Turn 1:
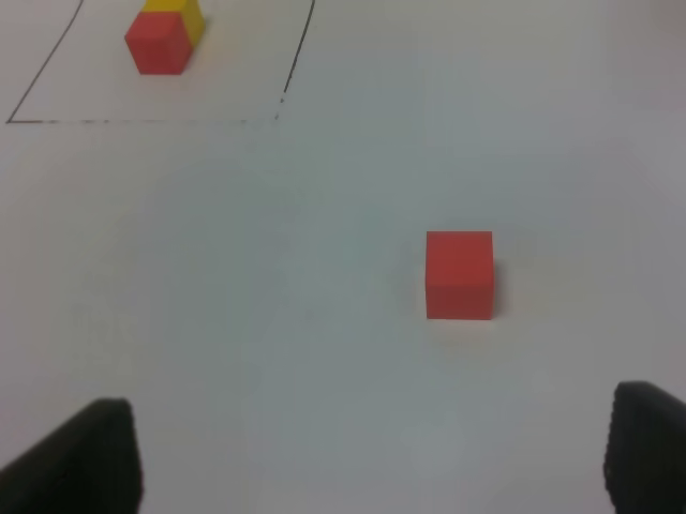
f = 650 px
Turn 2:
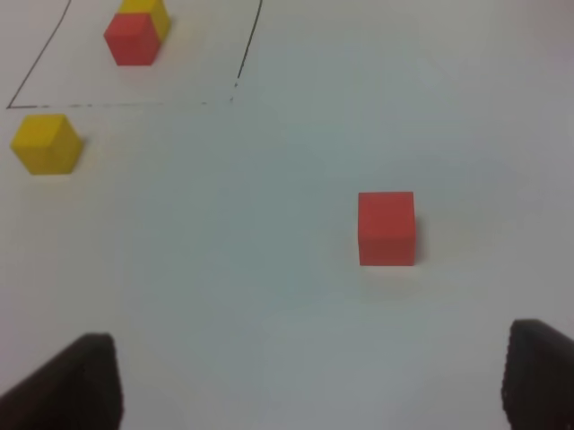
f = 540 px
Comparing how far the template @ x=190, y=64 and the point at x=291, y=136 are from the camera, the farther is the template @ x=190, y=64.
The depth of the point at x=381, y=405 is 34.4 centimetres.
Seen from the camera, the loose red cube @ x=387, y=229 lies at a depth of 38.4 centimetres.
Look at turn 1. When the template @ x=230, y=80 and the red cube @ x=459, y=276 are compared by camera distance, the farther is the template.
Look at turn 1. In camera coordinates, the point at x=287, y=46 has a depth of 61.5 centimetres.
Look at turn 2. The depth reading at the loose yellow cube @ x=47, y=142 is 48.7 centimetres.
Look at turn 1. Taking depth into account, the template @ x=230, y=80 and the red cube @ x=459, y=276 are 31.7 centimetres apart.
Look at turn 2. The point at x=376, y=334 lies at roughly 37.4 centimetres from the camera.
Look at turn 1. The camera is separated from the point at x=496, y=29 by 59.8 centimetres.
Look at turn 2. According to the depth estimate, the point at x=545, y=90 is 50.6 centimetres from the camera.
